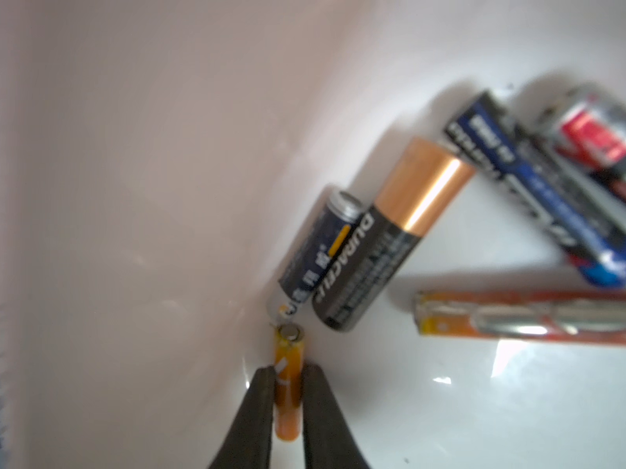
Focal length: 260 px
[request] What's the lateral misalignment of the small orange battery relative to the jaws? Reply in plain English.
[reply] Just about 1 millimeter to the right.
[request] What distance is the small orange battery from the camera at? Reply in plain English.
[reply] Somewhere near 85 millimeters.
